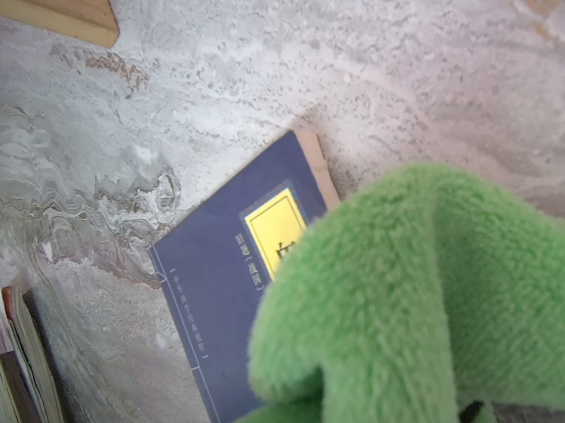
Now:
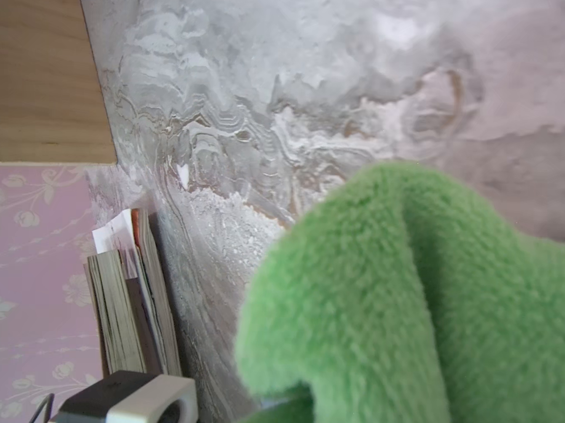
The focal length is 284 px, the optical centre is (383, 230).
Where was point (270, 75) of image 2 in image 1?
[92, 175]
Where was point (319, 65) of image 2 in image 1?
[115, 170]
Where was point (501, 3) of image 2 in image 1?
[176, 144]
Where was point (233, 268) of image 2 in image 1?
[92, 317]
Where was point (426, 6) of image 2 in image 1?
[152, 142]
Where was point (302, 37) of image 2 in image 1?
[104, 153]
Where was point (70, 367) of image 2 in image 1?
out of view
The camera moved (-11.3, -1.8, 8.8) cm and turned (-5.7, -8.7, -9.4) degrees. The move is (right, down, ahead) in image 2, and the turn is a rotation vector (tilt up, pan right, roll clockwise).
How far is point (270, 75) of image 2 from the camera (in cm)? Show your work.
In image 1: (92, 175)
Lens distortion: small, but non-square pixels can throw off triangulation
Depth ≈ 14.0 cm
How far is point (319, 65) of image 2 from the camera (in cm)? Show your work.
In image 1: (115, 170)
Lens distortion: small, but non-square pixels can throw off triangulation
Depth ≈ 12.0 cm
